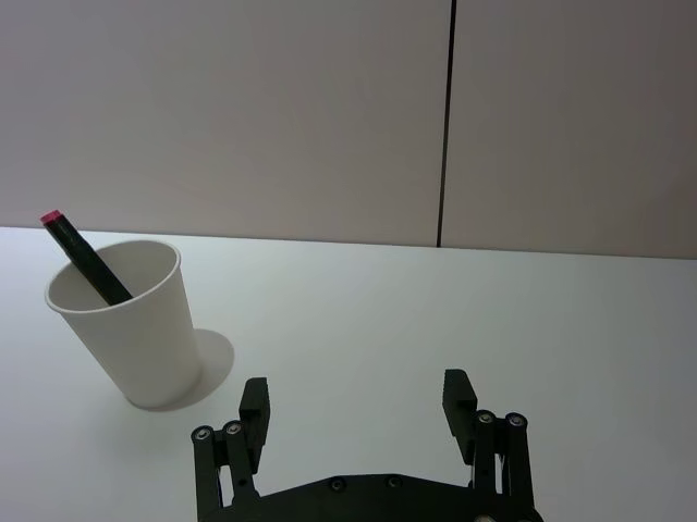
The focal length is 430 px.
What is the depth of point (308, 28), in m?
0.389
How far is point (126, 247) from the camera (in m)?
0.330
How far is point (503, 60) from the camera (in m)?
0.377
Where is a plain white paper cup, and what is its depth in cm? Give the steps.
Location: (142, 342)
Edges: (94, 356), (182, 281)
Size in the image = √((182 − 94)² + (356 − 281)²) = 116 px
Actual size ≈ 7.8 cm
Distance from the camera = focal length × actual size / size in the image = 430 × 7.8 / 116 = 28.9 cm
